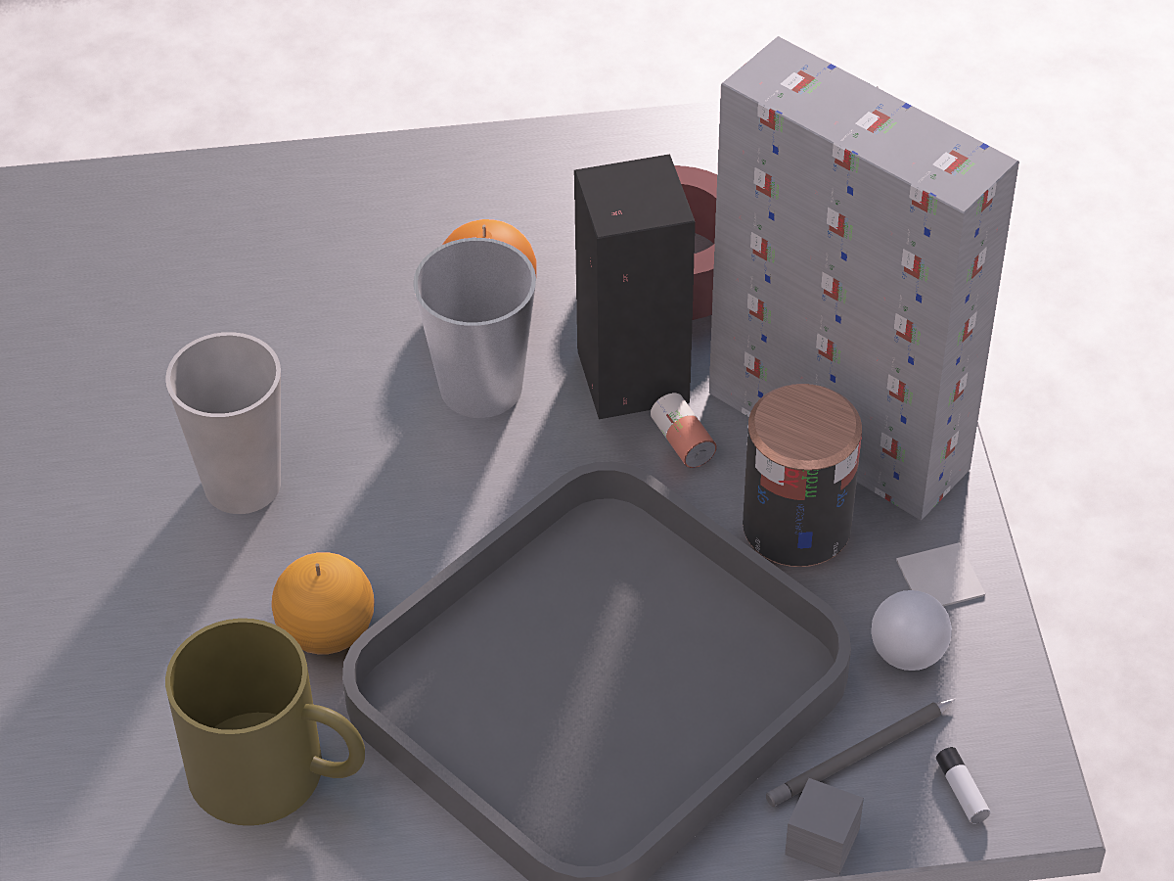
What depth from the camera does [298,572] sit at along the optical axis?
165.4 centimetres

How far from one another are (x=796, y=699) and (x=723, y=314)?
277 millimetres

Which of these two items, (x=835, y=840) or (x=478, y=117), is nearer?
(x=835, y=840)

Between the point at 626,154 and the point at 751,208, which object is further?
the point at 626,154

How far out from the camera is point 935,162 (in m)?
1.56

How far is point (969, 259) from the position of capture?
5.169 ft

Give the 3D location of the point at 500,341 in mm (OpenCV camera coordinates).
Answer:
(-59, -68, 1749)

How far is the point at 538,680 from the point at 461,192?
0.47 m

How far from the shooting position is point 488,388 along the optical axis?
5.869 feet

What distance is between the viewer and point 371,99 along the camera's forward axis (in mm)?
3239

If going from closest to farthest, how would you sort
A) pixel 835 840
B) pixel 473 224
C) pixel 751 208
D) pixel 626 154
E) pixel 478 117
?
pixel 835 840, pixel 751 208, pixel 473 224, pixel 626 154, pixel 478 117

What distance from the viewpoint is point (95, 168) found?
6.528 feet

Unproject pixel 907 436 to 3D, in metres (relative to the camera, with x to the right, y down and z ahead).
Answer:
(0.213, -0.003, 1.704)

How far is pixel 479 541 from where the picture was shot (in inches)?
67.01

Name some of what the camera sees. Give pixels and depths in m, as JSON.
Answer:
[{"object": "tray", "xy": [597, 677], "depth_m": 1.667}, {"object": "pen", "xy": [858, 752], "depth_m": 1.620}]

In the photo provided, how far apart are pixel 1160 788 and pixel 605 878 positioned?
1.17 meters

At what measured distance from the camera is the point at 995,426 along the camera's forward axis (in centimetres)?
287.2

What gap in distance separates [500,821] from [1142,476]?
1439mm
